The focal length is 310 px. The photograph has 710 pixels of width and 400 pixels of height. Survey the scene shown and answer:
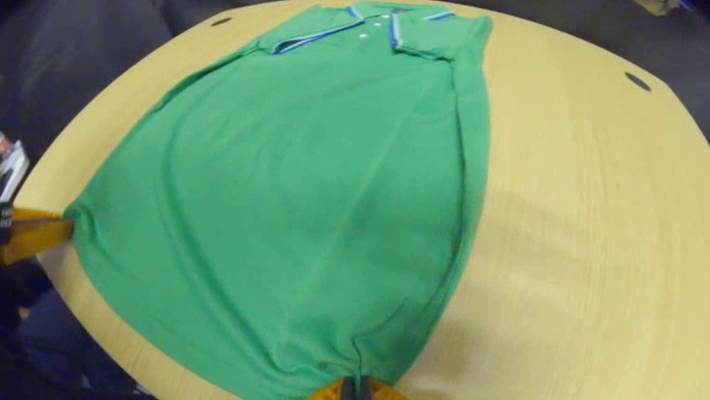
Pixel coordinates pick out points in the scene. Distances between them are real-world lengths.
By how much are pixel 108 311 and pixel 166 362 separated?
0.275 ft

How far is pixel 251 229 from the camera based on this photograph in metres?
0.180

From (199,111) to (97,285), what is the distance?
218mm

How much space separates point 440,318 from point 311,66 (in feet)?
0.975

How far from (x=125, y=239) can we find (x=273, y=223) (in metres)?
0.141

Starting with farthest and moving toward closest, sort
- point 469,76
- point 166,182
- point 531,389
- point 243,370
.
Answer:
1. point 469,76
2. point 166,182
3. point 243,370
4. point 531,389

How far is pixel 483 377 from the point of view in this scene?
4.42 inches

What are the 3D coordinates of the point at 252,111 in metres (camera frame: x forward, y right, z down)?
(0.258, -0.094, -0.097)

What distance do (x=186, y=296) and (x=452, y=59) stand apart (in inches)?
13.41

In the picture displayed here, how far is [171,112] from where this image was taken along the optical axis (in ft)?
0.954

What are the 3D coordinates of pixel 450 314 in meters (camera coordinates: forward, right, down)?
(0.135, 0.049, 0.063)

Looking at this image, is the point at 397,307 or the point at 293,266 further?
the point at 293,266

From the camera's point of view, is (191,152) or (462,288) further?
(191,152)

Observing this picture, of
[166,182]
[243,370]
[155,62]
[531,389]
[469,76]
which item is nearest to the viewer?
[531,389]

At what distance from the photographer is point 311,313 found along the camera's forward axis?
0.144 metres

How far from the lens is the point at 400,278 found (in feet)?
0.491

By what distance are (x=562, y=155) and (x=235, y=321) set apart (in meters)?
0.263

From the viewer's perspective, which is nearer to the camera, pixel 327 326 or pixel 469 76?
pixel 327 326

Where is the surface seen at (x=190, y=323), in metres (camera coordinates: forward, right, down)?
(0.149, -0.102, 0.081)

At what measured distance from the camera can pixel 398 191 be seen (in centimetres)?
18.3

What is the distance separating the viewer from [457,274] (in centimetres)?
14.7

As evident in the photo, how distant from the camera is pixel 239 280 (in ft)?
0.530

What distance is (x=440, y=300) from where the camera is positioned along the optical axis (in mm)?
140
